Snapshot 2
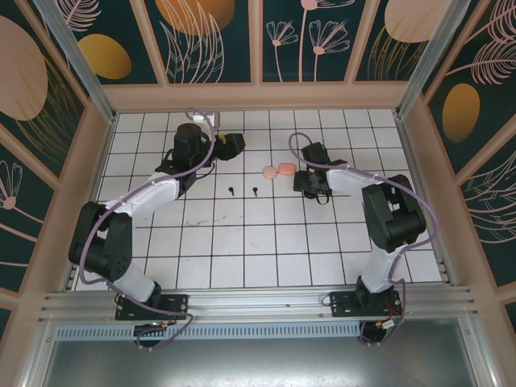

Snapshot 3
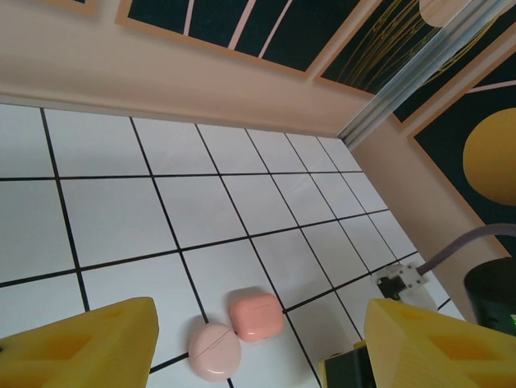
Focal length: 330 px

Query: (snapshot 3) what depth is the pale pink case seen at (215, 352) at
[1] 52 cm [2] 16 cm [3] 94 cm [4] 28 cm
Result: 4
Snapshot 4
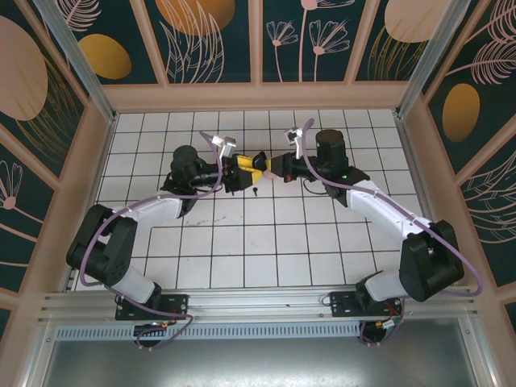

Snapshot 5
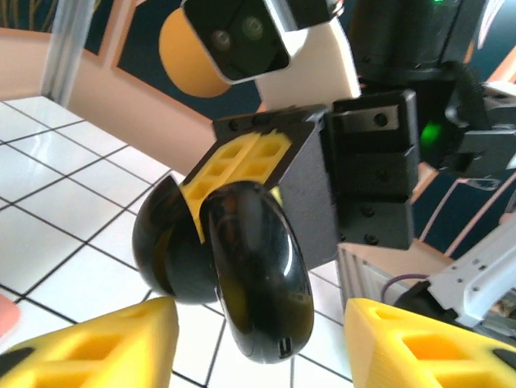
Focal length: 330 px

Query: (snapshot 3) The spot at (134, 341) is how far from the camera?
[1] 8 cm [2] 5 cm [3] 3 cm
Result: 1
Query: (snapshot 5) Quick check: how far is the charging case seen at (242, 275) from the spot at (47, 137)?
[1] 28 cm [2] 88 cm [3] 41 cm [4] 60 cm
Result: 4
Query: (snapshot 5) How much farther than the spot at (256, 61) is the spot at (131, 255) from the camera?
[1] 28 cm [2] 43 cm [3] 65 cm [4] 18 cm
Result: 1
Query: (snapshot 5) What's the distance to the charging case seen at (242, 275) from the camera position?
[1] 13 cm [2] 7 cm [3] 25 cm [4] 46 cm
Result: 2
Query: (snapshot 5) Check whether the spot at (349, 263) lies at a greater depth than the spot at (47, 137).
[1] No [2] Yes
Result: 2
